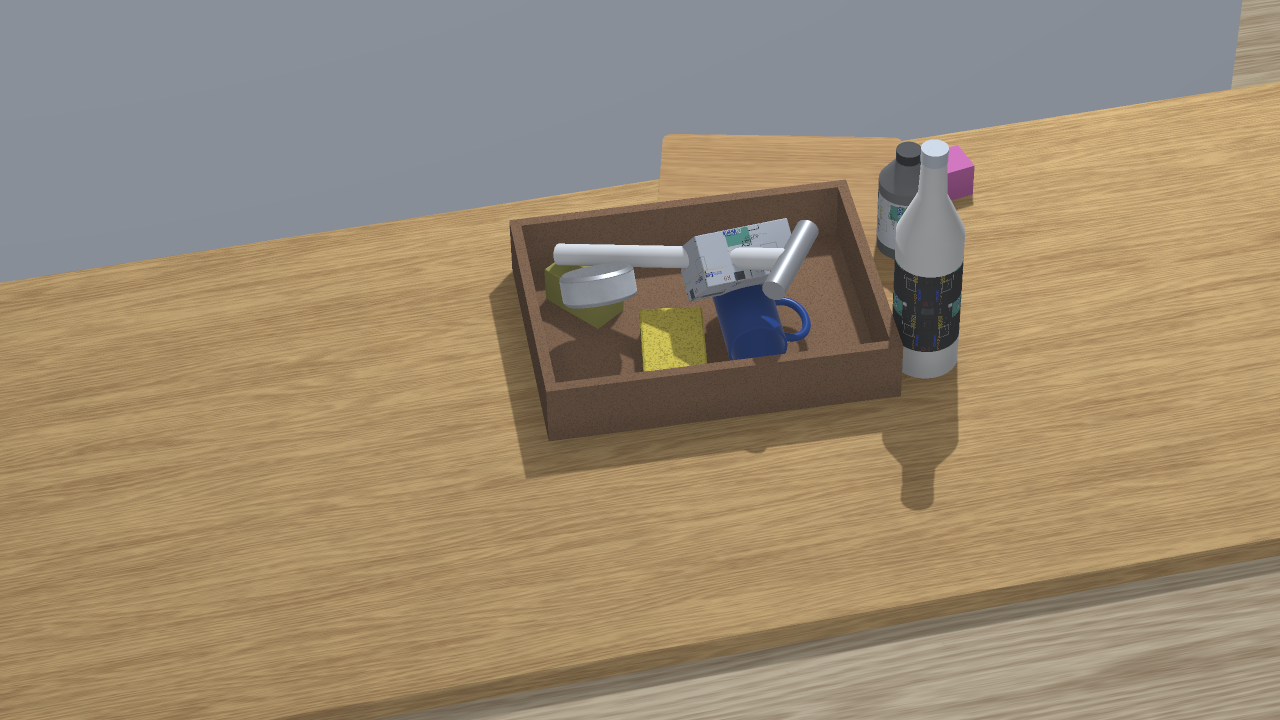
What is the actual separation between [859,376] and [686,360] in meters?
0.195

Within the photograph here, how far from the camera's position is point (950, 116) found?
173.71 inches

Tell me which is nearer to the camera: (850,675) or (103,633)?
(103,633)

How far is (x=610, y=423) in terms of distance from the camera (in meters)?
3.551

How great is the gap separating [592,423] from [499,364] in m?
0.165

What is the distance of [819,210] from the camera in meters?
3.776

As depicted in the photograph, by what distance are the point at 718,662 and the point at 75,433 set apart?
127.4 cm

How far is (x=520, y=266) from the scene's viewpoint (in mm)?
3661

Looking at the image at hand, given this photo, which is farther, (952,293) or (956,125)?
(956,125)

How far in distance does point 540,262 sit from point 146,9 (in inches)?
25.40

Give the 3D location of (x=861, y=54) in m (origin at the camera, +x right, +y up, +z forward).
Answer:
(0.298, 0.411, 4.306)

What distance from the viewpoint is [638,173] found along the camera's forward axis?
435.5 centimetres

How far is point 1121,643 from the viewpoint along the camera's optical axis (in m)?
4.568

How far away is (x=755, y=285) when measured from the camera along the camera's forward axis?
363.8 cm

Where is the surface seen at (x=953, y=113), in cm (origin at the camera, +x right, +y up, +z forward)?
(43.2, 34.0, 441.0)

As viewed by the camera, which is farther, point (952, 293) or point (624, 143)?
point (624, 143)

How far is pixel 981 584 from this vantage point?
3380 mm
